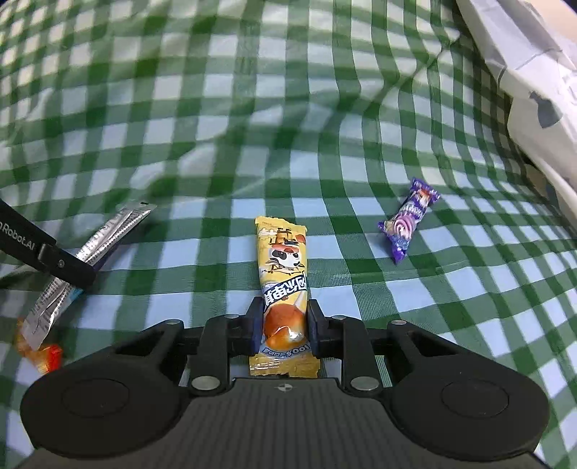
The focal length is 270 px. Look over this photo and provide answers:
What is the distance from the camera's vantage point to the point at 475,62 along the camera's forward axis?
31.2 cm

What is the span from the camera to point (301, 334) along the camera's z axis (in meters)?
0.119

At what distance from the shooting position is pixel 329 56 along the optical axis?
0.890 feet

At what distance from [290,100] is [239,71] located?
0.069 m

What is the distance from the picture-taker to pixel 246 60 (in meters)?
0.258

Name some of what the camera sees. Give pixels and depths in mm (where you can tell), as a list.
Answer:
- small orange wrapper [43,355]
- yellow snack bar [283,274]: 147 mm
- purple wrapped candy [409,220]: 222 mm
- white patterned fabric [534,72]

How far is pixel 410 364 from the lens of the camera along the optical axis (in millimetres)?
62

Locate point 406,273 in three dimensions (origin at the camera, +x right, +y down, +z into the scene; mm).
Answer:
(96, 26, 200)

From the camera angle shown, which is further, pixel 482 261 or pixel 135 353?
pixel 482 261

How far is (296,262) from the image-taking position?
156mm

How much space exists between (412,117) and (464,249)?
0.206m

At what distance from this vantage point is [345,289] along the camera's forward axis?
0.623ft

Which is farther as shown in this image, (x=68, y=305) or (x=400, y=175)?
(x=400, y=175)

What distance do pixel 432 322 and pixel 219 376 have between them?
0.160 meters

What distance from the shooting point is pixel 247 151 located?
254 millimetres

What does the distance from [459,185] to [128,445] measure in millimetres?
405

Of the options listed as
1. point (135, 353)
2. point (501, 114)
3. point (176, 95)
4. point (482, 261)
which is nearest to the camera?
point (135, 353)

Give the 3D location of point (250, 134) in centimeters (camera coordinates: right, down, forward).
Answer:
(-3.6, -10.6, 25.3)
